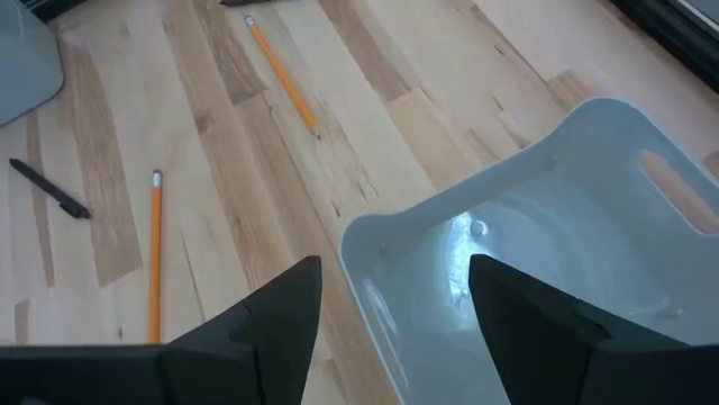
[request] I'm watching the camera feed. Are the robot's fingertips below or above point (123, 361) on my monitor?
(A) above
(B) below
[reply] A
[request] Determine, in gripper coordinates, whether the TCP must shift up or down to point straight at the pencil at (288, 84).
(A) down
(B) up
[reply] B
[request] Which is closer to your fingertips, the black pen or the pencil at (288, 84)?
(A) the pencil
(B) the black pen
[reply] A
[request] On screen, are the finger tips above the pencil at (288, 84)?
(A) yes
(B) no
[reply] B
